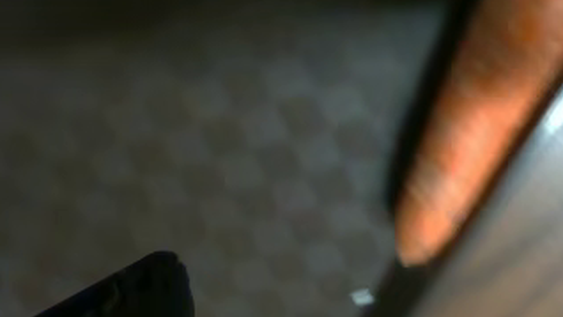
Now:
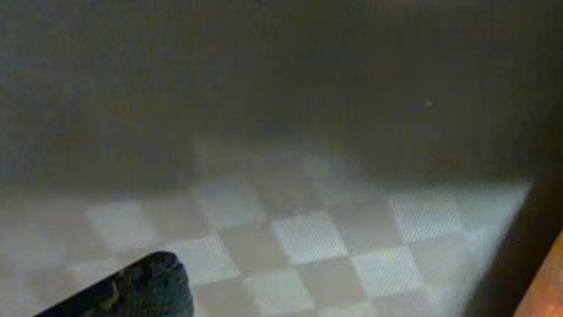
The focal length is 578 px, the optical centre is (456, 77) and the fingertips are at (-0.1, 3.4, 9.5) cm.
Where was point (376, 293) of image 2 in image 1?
[335, 125]
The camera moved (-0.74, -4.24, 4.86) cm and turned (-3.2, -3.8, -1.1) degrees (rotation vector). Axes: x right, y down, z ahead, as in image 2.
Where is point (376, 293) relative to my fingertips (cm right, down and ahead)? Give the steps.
In image 1: (335, 125)
Lens distortion: small
With the camera's turn undone = (335, 125) rotated by (3.2, 3.8, 1.1) degrees = (374, 90)
Shift in y = 90 - 293 = -203 px
Pixels from centre = 90 - 77 = 13 px
Depth = (focal length * move down - pixels from centre * move ahead) / shift = (578 * (-4.24) - 13 * 4.86) / (-203) = (-2450.72 - 63.18) / (-203) = -2513.9 / (-203) = 12.4 cm
Right of the camera = (x - centre x) * depth / focal length = (376 - 456) * 12.4 / 578 = -1.7 cm
Down from the camera = (y - centre y) * depth / focal length = (293 - 77) * 12.4 / 578 = 4.6 cm
Offset = (right, down, depth) - fingertips = (-1.7, 4.6, 12.4) - (-0.1, 3.4, 9.5) = (-1.6, 1.2, 2.9) cm
Between the fingers? no
